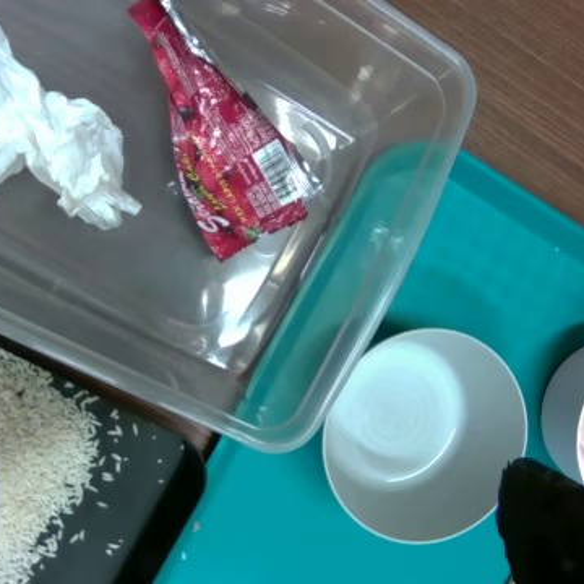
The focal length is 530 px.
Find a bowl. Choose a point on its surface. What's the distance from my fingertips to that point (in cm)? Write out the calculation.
Where the fingertips would meet: pixel (243, 480), depth ≈ 9.5 cm
Bowl: pixel (427, 419), depth ≈ 33.3 cm
Forward = object depth - fingertip depth = 33.3 - 9.5 = 23.8 cm
Right of the fingertips ≈ 11.4 cm
Down from the fingertips ≈ 4.6 cm
Distance = √(forward² + right² + down²) = √(23.8² + 11.4² + 4.6²) = 26.8 cm
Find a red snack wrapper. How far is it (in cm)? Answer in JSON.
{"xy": [245, 180], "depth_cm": 28.2}
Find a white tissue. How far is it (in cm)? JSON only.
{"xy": [18, 127], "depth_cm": 23.7}
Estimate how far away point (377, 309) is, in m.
0.216
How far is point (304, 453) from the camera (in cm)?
32.5
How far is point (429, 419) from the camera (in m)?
0.333
